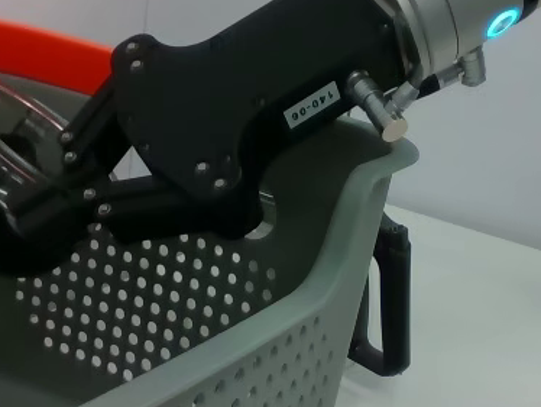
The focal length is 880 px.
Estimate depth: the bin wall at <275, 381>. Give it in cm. 27.2
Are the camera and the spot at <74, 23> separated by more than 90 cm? no
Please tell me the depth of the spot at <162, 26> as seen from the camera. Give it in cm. 61.3
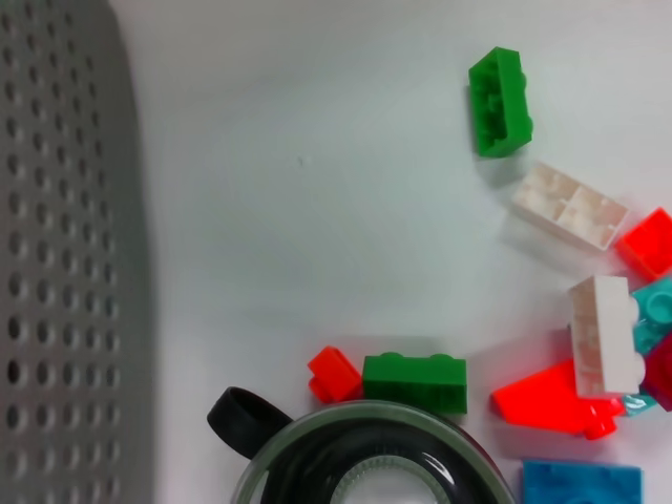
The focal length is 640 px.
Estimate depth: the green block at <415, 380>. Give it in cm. 19.1
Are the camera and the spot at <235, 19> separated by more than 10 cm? yes
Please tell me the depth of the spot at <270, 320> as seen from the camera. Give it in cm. 21.9
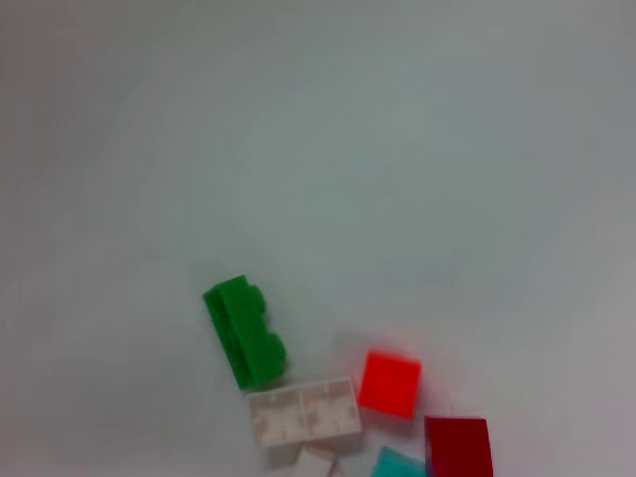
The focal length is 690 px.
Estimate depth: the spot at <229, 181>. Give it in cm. 21.2
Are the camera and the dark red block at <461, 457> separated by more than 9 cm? yes
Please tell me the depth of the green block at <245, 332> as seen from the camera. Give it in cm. 19.7
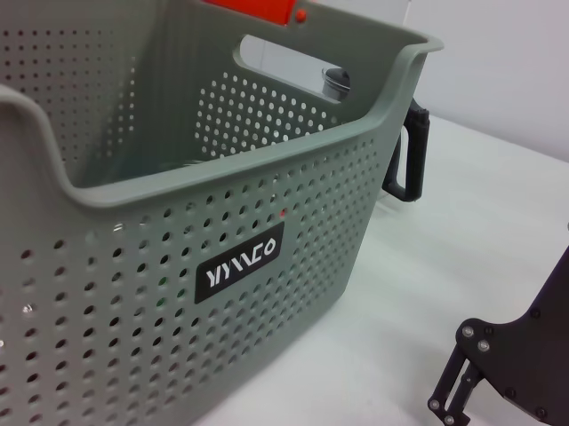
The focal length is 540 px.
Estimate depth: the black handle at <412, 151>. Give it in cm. 51.7
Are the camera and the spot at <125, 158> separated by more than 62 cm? no
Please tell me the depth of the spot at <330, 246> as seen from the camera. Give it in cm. 32.5
